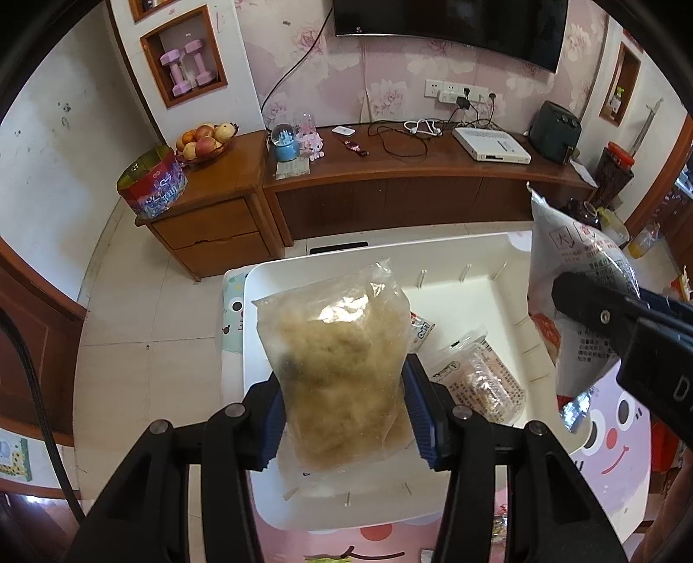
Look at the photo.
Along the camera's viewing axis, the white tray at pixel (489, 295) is 31 cm out.
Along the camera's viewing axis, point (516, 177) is 88 cm out.
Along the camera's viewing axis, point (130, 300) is 111 cm out.
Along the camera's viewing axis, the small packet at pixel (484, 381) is 22 cm out.
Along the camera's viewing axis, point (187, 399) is 88 cm out.
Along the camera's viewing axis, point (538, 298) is 11 cm out.
